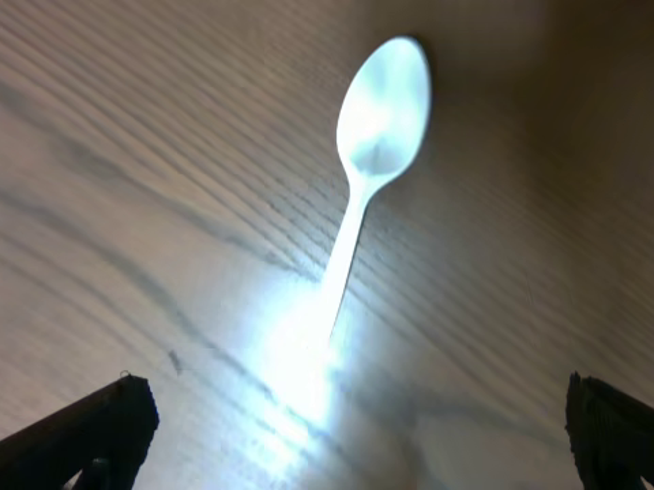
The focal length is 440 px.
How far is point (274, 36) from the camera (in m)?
0.202
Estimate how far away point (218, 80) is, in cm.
20.9
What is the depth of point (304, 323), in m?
0.226
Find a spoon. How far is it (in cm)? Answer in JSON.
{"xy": [386, 104], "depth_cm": 19.4}
